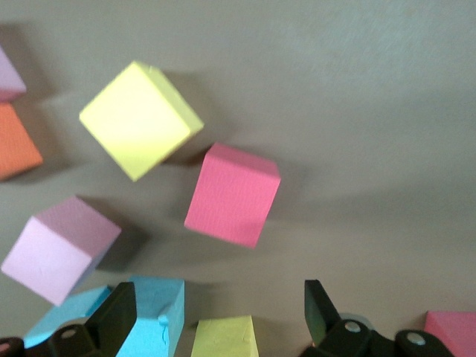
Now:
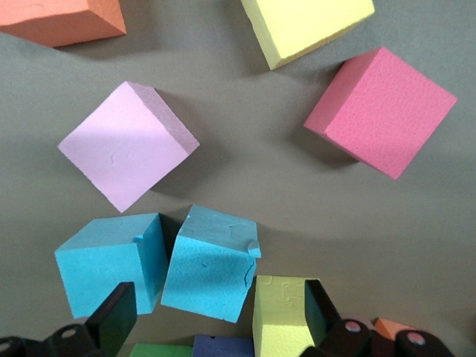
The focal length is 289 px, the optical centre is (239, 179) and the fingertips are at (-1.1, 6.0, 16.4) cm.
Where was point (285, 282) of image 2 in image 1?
[220, 324]
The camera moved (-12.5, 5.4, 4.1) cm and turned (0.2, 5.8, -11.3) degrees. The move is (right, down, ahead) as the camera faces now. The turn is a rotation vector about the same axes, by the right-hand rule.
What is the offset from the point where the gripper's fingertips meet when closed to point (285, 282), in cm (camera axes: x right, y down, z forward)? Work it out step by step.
Match in image 1: (220, 324)
Lens distortion: small
With the camera's turn undone = (220, 324) rotated by (-0.2, -5.8, 11.3) degrees = (162, 318)
Disparity in x = 162 − 285 = -123 px
Pixels from centre = 162 − 239 = -77 px
Depth = (focal length × move right − pixels from centre × move ahead) ÷ disparity = (289 × (-12.5) − (-77) × 4.1) ÷ (-123) = (-3612.5 − (-315.7)) ÷ (-123) = -3296.8 ÷ (-123) = 26.8 cm
Right of the camera = (x − centre x) × depth ÷ focal length = (285 − 239) × 26.8 ÷ 289 = 4.3 cm
Down from the camera = (y − centre y) × depth ÷ focal length = (282 − 179) × 26.8 ÷ 289 = 9.6 cm
Offset = (right, down, depth) − fingertips = (4.3, 9.6, 26.8) − (-1.1, 6.0, 16.4) = (5.4, 3.6, 10.4) cm
Would closing now pinch that exact spot? no
